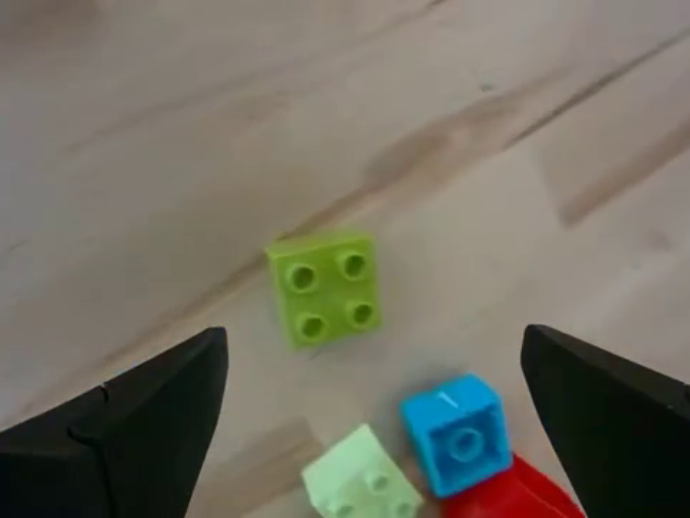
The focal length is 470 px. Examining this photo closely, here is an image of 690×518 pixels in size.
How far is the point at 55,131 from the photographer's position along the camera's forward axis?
0.426 feet

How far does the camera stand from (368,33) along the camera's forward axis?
14.9cm

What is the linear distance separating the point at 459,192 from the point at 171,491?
13.4 cm

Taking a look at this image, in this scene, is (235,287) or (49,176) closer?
(49,176)

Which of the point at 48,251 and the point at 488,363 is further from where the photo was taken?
the point at 488,363

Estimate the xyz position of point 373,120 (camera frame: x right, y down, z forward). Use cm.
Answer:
(0.9, -4.6, 15.6)

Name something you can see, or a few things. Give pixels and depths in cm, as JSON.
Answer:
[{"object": "pale green brick", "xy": [361, 474], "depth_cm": 16.4}, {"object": "lime-green brick", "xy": [322, 287], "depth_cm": 14.3}, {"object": "small blue brick", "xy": [454, 430], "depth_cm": 17.0}]

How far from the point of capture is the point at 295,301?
142mm

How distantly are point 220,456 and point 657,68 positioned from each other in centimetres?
22.4

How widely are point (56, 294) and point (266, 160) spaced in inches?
3.01

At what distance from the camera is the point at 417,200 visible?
0.167m

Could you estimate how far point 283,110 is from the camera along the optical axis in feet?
0.482

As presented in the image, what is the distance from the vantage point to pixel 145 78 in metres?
0.134

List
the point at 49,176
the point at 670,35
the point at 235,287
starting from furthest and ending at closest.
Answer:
the point at 670,35 → the point at 235,287 → the point at 49,176

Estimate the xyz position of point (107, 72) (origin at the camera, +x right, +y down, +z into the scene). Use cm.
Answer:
(-6.8, -5.3, 13.1)

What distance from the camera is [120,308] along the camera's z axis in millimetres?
146

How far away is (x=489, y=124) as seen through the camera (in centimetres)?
16.9

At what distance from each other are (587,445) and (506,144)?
11.8cm
